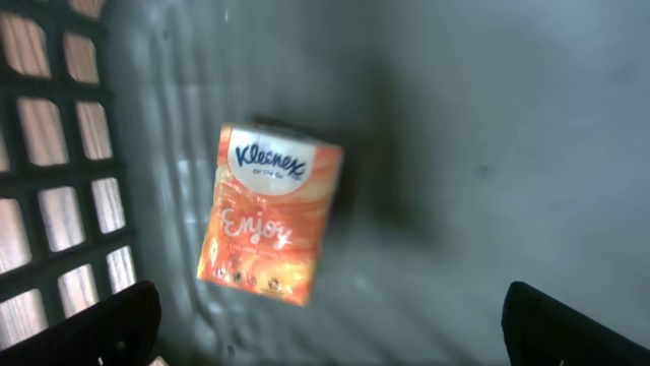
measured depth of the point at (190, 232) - 18.4 centimetres
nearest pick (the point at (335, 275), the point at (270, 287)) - the point at (270, 287)
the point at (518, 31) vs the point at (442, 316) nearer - the point at (518, 31)
